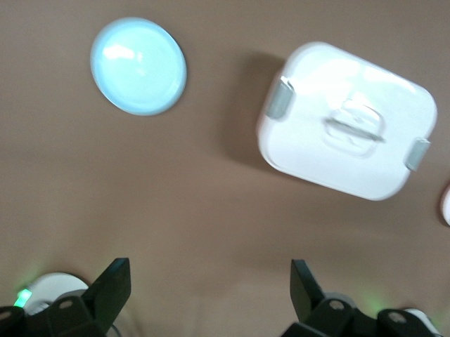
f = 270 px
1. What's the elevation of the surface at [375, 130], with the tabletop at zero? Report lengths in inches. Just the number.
6.0
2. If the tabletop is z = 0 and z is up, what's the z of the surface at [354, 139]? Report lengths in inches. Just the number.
6.0
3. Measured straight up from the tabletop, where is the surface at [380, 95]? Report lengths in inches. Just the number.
6.1
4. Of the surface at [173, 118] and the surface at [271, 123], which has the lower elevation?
surface at [173, 118]
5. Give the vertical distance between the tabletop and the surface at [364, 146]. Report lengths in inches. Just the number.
6.0
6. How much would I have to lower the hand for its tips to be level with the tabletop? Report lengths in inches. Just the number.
19.6
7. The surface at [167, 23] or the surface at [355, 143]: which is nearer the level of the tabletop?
surface at [167, 23]
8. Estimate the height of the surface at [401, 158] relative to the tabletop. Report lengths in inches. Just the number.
6.0
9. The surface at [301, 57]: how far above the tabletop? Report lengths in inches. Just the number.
6.2
